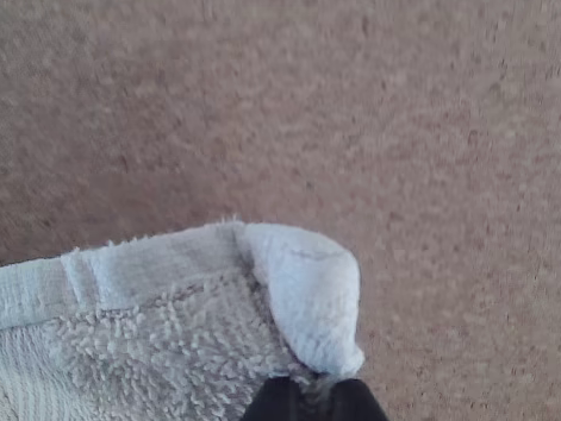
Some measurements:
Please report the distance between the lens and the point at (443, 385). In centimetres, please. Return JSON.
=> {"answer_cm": 11.9}
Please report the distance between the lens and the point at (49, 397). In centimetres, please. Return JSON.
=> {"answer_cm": 10.5}
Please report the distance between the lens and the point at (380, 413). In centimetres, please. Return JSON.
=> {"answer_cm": 7.8}
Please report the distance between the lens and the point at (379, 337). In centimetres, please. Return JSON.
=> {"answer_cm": 11.9}
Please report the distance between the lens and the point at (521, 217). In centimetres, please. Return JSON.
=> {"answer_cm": 11.8}
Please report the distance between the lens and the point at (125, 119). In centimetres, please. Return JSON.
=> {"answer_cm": 11.8}
